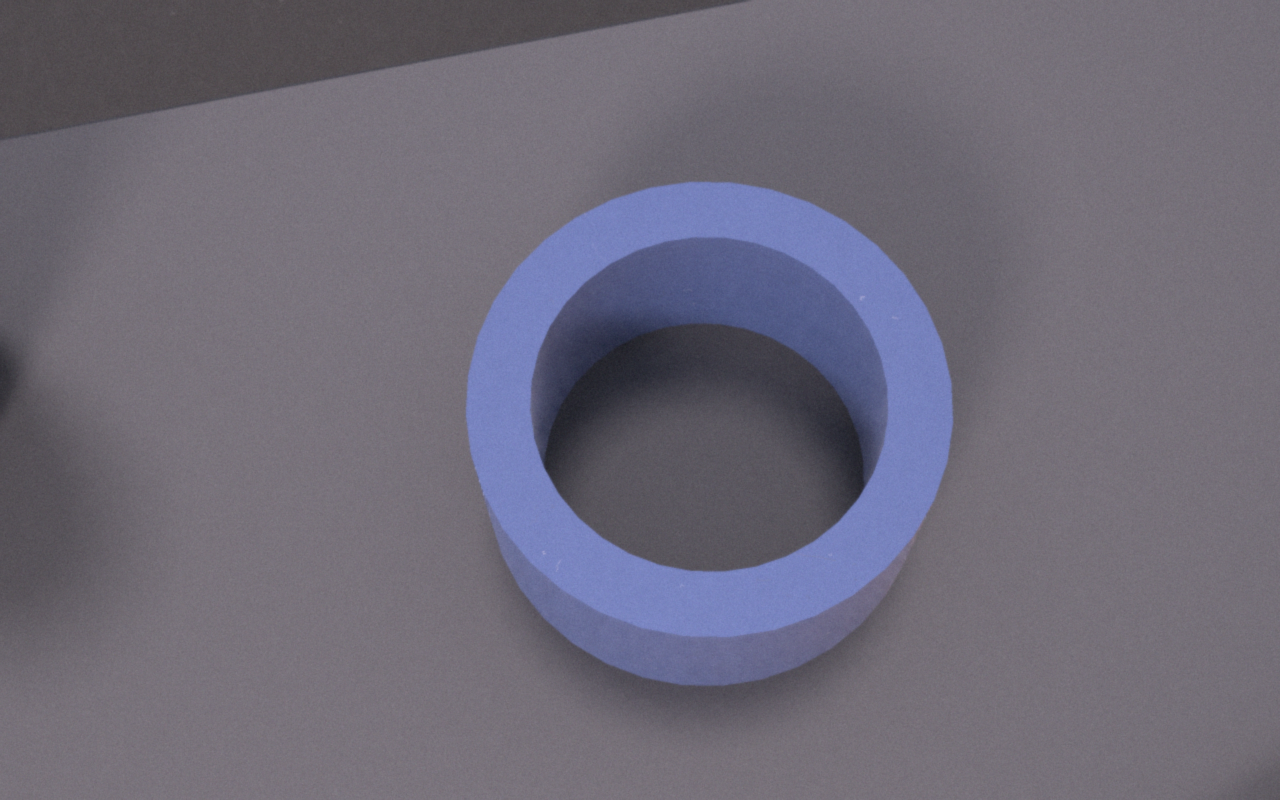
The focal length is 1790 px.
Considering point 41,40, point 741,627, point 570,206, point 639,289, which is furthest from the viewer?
point 41,40

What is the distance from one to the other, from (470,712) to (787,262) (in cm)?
12.4

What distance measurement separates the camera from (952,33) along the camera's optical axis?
466mm

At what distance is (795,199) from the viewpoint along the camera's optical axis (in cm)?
39.6

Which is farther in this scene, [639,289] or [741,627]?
[639,289]

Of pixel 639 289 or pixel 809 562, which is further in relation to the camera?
pixel 639 289

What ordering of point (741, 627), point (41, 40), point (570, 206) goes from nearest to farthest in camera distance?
point (741, 627)
point (570, 206)
point (41, 40)

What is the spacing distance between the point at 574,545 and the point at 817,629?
0.181 ft

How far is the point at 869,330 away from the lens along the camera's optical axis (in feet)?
1.262

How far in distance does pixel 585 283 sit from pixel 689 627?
0.080 metres

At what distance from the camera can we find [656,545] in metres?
0.418

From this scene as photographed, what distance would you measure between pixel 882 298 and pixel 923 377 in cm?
2.0

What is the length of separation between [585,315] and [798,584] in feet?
0.270

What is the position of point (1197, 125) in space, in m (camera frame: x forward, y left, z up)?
(0.456, -0.142, 0.070)

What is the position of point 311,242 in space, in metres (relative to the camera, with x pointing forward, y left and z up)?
(0.447, 0.082, 0.039)

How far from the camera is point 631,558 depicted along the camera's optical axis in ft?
1.205

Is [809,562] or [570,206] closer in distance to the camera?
[809,562]

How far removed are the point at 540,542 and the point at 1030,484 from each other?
0.125 m

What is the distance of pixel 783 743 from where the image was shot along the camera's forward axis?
1.317ft

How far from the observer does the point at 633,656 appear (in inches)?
15.36

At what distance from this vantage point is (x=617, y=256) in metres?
0.392

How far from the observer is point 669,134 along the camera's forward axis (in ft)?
1.498

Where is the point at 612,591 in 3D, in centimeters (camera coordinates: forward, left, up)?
(36.5, 0.6, -3.9)
